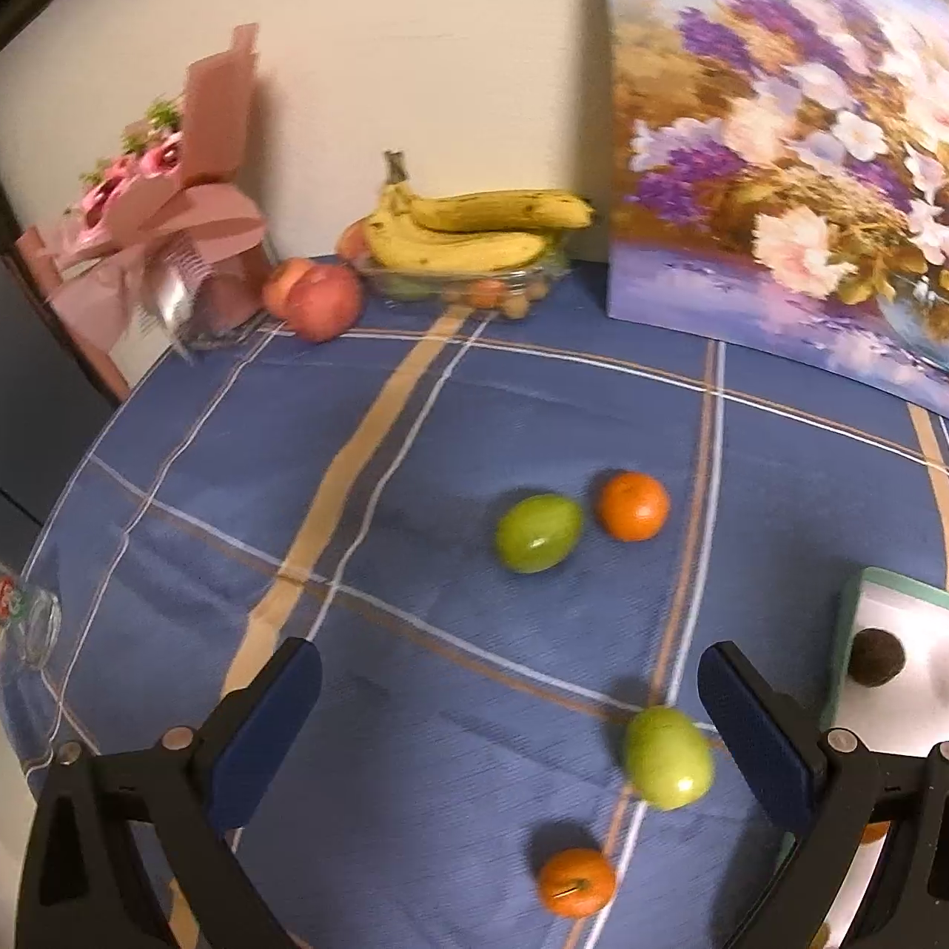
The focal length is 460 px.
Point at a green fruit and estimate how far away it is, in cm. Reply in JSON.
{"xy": [668, 753], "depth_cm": 16.4}
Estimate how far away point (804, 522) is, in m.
0.239
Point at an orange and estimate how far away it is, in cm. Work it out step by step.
Pixel: (631, 505)
Edge pixels: (601, 491), (664, 522)
Size in the image = sqrt((664 - 601)**2 + (522 - 491)**2) = 70 px
Physical size ~ 3.9 cm
Depth = focal length * physical size / size in the image = 460 * 3.9 / 70 = 25.6 cm
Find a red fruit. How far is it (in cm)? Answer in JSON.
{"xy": [323, 306], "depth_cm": 36.0}
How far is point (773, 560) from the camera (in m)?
0.231
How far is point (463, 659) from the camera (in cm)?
22.8
